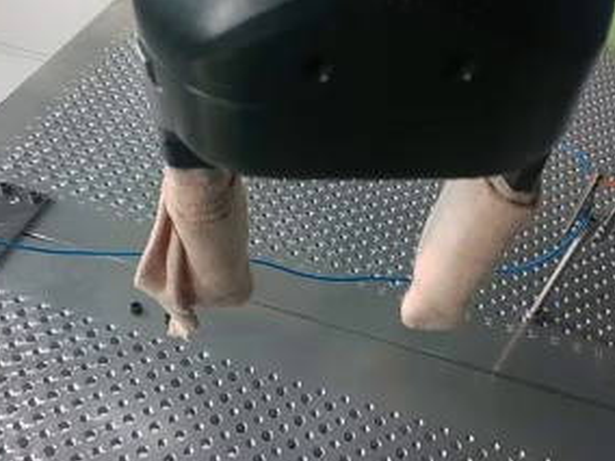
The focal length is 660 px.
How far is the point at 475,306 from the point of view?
0.610 m

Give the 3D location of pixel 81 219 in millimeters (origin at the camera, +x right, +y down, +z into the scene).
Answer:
(-212, -10, 616)

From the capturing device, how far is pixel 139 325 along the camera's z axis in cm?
54.1

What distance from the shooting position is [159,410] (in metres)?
0.489

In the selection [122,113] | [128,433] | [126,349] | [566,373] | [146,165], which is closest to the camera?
[128,433]

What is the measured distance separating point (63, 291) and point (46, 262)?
0.121 feet

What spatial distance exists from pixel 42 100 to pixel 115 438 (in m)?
0.429

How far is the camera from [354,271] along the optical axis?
621 mm

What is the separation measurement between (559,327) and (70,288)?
43.7 cm

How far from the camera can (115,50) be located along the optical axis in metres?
0.831

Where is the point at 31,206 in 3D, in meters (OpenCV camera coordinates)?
(-0.257, -0.022, 0.612)

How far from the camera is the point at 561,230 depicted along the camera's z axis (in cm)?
70.7

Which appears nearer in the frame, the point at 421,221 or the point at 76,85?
the point at 421,221

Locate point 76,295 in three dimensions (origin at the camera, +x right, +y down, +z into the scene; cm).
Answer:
(-19.5, 5.5, 55.4)

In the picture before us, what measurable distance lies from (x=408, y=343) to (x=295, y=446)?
141 mm

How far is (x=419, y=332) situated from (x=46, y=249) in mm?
336

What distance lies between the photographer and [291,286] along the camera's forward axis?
595mm

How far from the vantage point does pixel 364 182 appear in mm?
718

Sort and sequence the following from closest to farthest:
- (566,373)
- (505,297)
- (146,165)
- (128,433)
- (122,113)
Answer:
(128,433)
(566,373)
(505,297)
(146,165)
(122,113)

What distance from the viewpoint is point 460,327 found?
0.589 m

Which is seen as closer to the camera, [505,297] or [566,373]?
[566,373]

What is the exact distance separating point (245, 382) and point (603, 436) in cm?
29.0

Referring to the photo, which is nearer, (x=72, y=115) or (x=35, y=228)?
(x=35, y=228)
